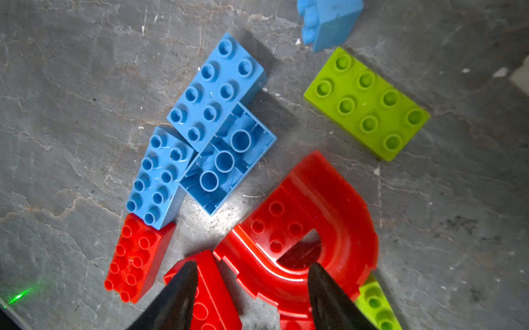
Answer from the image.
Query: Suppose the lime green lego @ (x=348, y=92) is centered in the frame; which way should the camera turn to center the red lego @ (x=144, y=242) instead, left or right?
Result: left
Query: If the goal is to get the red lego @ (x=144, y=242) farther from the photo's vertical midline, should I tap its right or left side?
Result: right
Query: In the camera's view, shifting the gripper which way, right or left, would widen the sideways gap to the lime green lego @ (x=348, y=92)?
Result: left
